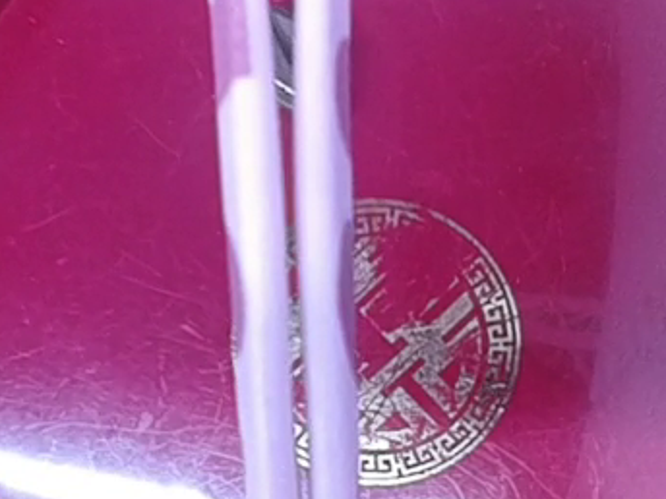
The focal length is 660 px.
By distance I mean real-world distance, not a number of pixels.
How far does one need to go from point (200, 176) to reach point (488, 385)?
0.087 metres

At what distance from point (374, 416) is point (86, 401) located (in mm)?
78

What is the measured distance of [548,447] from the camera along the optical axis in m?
0.151

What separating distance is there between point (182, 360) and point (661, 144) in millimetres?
131

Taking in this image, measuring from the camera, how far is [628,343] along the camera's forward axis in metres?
0.147

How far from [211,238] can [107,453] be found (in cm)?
6.6

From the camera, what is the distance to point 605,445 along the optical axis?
0.149 m

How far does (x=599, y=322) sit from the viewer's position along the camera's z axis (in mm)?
148

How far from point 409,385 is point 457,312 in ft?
0.069

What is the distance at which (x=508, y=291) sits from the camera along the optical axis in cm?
15.1

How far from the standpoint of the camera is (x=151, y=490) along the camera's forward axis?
0.164 m

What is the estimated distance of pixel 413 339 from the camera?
0.505 ft

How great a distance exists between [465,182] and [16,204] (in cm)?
11.9

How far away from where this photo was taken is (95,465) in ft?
0.545

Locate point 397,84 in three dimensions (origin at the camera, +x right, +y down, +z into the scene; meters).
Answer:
(0.015, -0.039, 0.153)

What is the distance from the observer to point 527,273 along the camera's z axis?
0.150 m

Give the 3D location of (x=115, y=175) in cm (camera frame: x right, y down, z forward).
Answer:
(-5.6, -2.0, 16.2)

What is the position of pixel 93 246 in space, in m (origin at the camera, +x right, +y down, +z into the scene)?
(-0.062, -0.001, 0.164)
